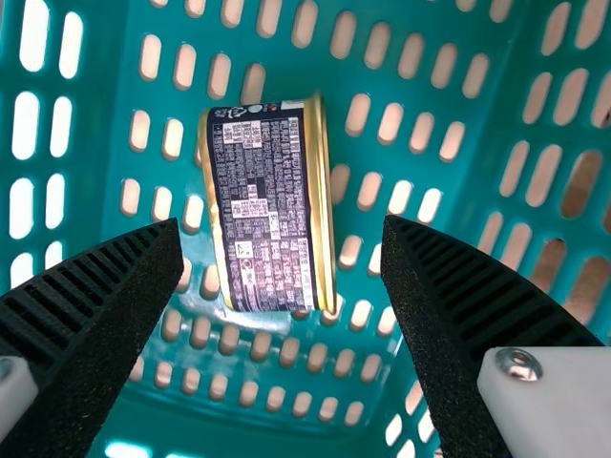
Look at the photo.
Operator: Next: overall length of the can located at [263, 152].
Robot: Around 8.9 cm long.
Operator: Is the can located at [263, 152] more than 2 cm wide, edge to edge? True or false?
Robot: true
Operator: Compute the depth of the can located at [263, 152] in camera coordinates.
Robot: I'd estimate 14.7 cm.
